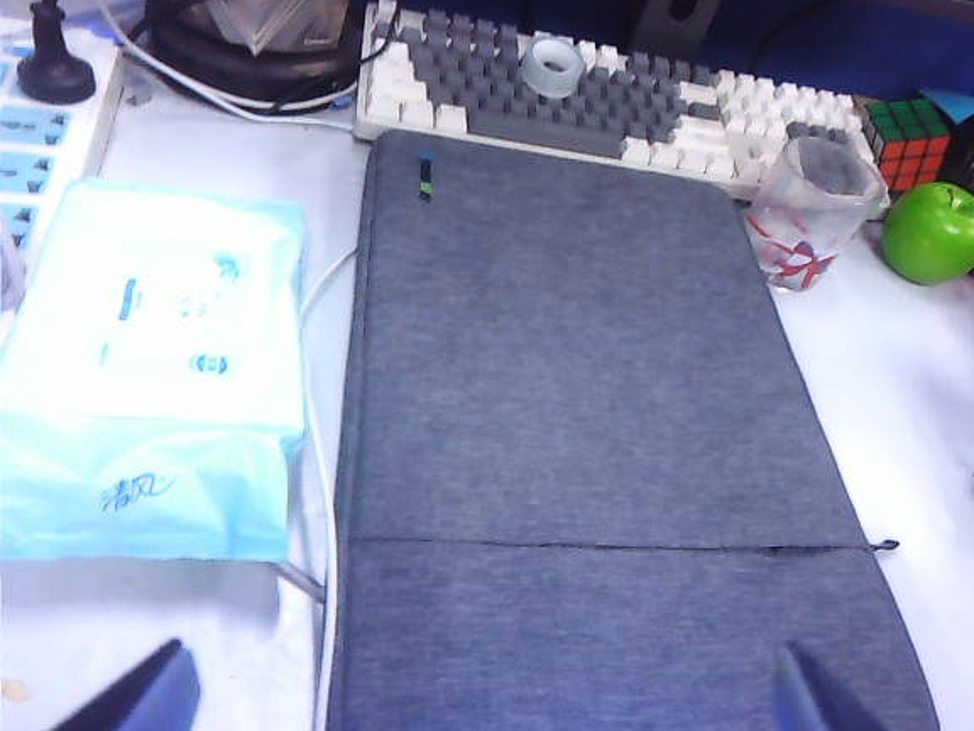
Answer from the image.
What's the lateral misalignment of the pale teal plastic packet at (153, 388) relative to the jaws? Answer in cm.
left 15.9
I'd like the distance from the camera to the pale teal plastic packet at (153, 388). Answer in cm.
31.9
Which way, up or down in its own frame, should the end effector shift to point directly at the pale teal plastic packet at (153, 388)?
down
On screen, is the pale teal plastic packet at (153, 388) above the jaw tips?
yes
